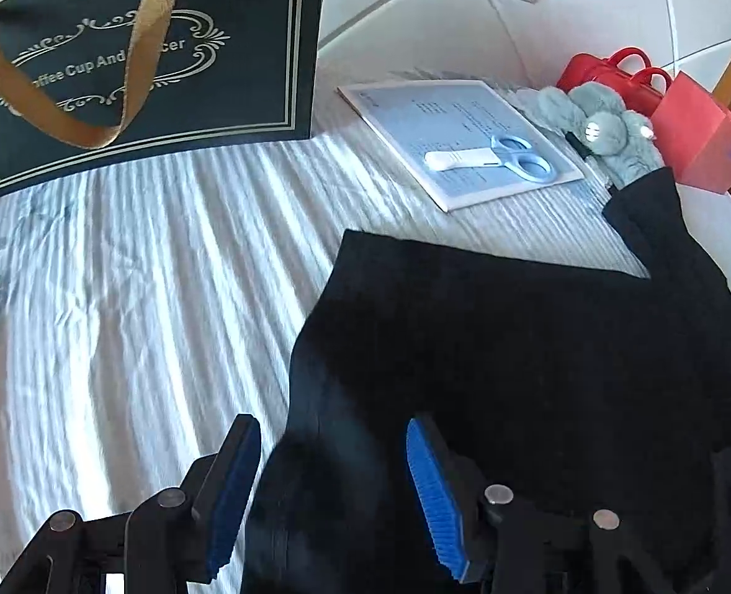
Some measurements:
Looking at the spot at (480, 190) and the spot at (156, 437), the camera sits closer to the spot at (156, 437).
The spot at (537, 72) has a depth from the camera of 60.0cm.
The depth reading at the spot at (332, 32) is 49.3cm.
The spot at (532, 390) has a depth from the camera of 19.4cm.
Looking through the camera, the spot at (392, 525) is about 14.4cm away.
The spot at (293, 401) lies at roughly 17.5cm from the camera.
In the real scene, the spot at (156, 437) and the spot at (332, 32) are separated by 59.0cm, point to point.
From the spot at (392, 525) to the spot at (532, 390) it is 10.6cm.
